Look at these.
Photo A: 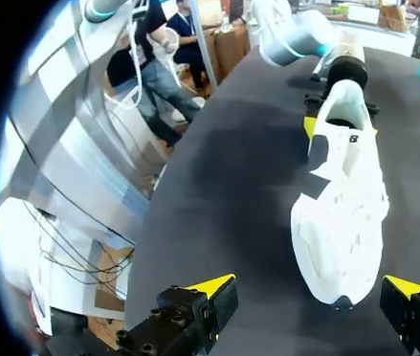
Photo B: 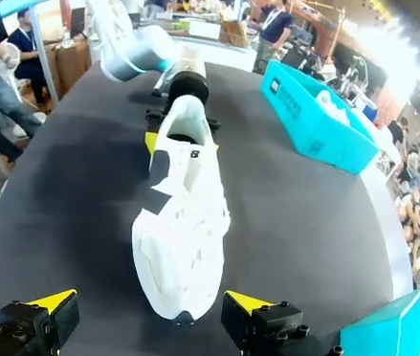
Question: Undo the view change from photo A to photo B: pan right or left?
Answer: left

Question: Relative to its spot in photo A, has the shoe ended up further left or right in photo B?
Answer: left

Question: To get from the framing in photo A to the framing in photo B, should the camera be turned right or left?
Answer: right

